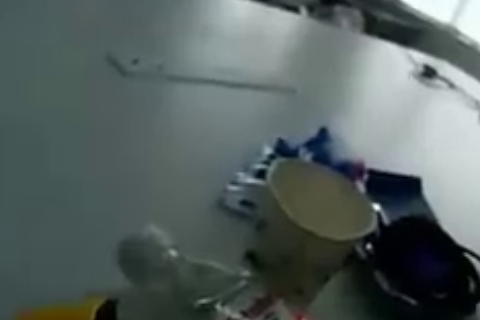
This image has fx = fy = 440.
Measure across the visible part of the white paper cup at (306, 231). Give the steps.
True size ≈ 5.7 cm
Edge pixels: (262, 194), (344, 264)
Size in pixels = √((344 − 262)² + (264 − 194)²) = 108 px
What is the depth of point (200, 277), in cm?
19.4
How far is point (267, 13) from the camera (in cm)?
119.6
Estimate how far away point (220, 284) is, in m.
0.191
